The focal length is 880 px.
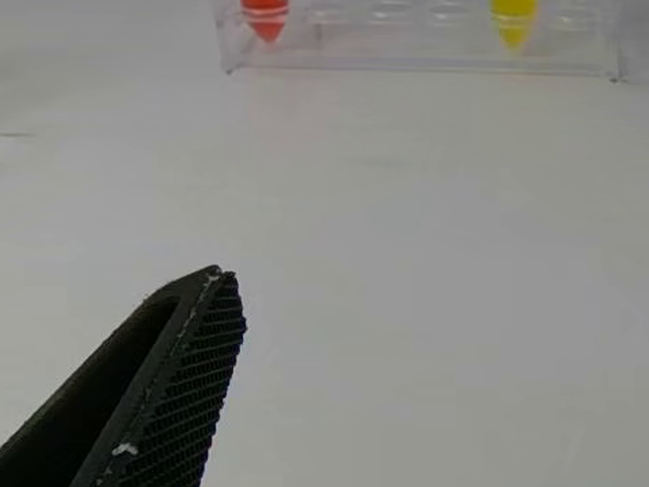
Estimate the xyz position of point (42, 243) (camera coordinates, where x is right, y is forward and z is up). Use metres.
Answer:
(-0.118, 0.414, -0.001)

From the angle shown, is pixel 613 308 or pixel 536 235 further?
pixel 536 235

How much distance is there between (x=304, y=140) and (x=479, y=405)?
21.6 cm

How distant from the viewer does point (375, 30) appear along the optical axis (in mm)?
552

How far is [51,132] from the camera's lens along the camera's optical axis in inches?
19.93

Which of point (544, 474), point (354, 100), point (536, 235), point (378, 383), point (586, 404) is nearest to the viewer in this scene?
point (544, 474)

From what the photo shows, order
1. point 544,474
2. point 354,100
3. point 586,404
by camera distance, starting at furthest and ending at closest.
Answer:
point 354,100 > point 586,404 > point 544,474

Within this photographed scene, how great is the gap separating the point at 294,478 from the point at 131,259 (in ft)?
0.493

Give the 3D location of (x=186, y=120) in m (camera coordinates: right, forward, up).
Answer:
(-0.070, 0.503, 0.064)

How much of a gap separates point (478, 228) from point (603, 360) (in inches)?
3.99

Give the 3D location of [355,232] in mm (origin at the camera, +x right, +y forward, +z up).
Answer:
(15, 396, 4)

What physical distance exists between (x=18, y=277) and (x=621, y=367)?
0.248 meters

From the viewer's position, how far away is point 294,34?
55.6 cm

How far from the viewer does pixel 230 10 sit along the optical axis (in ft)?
1.822

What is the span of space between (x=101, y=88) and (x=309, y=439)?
1.048 ft

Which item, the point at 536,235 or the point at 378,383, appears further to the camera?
the point at 536,235

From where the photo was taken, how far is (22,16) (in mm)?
660

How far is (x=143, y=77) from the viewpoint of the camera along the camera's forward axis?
55.6cm

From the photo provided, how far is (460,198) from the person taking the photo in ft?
1.350

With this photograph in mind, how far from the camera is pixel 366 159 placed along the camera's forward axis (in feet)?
1.482

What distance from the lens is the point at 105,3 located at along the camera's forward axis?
67.2 cm

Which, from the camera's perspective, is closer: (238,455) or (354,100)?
(238,455)

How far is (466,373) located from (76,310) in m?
0.157
